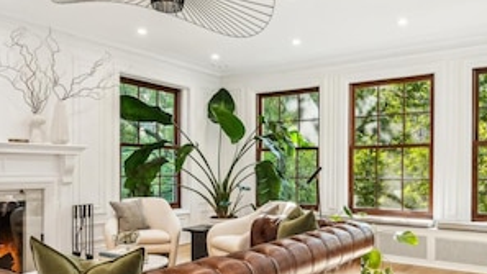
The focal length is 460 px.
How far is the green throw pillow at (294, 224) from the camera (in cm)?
325.2
